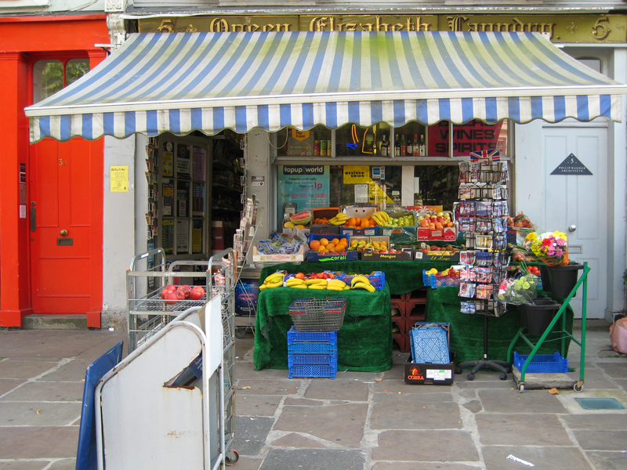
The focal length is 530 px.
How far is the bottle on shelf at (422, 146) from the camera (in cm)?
803.1
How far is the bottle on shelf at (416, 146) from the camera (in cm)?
802.3
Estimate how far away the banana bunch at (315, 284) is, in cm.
607.4
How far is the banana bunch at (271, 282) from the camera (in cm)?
623.0
